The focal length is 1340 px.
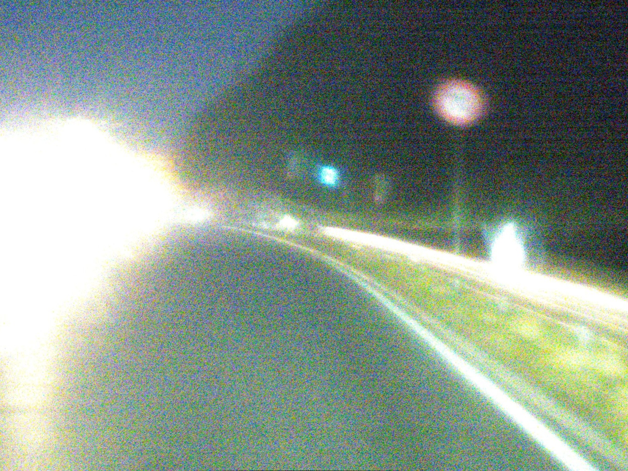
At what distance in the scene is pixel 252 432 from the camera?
914 centimetres

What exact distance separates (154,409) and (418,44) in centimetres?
1030

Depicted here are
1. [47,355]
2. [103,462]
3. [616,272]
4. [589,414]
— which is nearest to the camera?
[103,462]

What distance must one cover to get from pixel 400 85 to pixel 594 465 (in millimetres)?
11709

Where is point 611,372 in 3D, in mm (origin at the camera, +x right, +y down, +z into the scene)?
(2244, 1029, 10188)

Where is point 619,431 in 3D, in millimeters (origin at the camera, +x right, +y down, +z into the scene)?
(1916, 1221, 8468)

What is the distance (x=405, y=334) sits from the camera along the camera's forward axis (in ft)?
53.3

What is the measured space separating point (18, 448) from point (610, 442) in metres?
3.66

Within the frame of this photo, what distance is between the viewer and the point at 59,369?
12.5 m

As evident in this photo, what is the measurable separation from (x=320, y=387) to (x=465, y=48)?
8792mm

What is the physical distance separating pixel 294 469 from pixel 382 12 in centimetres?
1224

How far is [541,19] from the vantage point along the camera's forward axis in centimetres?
1874

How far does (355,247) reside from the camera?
62.7ft

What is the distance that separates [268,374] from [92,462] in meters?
4.24

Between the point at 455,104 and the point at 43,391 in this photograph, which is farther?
the point at 455,104

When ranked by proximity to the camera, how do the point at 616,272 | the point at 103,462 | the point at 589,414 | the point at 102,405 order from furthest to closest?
1. the point at 616,272
2. the point at 102,405
3. the point at 589,414
4. the point at 103,462

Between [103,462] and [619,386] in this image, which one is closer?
[103,462]

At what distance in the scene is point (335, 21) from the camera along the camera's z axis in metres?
19.0

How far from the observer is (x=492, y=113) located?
62.6 feet

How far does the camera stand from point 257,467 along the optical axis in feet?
25.2

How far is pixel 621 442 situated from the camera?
8.24m

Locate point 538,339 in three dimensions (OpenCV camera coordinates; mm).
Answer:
(2161, 992, 12963)
